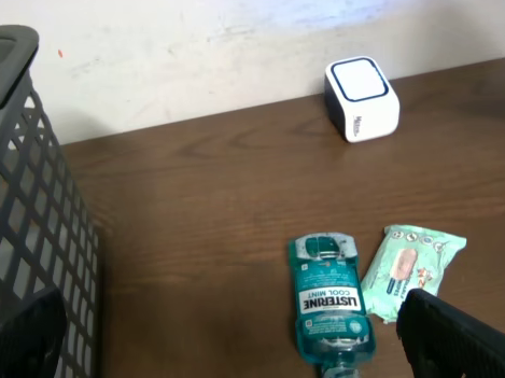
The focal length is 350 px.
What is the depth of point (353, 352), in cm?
31.0
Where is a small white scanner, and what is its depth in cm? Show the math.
Location: (361, 99)
Edges: (351, 59), (371, 138)
Apparent size = sqrt((371 - 351)^2 + (138 - 59)^2) = 81 px
Real size: about 13.4 cm
Depth = focal length * real size / apparent size = 350 * 13.4 / 81 = 57.9 cm
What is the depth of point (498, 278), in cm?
37.0
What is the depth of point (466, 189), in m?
0.460
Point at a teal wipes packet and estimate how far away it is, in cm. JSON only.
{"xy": [418, 249], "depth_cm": 37.2}
